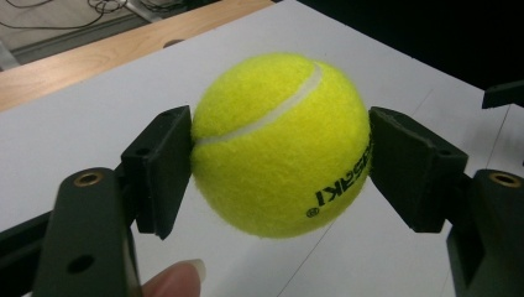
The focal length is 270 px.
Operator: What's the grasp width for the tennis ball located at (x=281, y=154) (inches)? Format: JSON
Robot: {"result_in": 2.1}
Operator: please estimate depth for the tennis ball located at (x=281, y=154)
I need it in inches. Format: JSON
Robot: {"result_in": 2.7}
